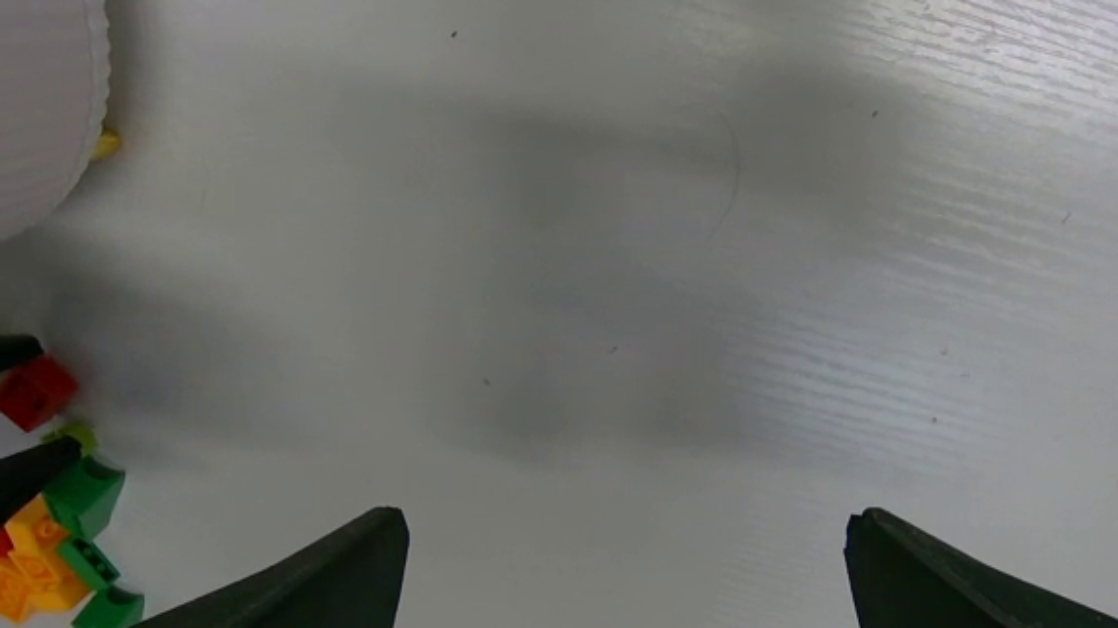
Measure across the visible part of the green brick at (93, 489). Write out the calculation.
Actual span: about 2.6 cm
Endpoints: (61, 522), (113, 470)
Span in the image = sqrt((113 - 61)^2 + (522 - 470)^2) = 74 px
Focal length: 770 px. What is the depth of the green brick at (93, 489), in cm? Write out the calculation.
Depth = focal length * actual span / span in the image = 770 * 2.6 / 74 = 27.1 cm
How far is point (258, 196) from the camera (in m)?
0.212
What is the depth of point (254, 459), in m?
0.261
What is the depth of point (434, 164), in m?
0.199
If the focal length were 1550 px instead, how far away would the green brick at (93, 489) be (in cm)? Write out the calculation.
Depth = focal length * actual span / span in the image = 1550 * 2.6 / 74 = 54.5 cm
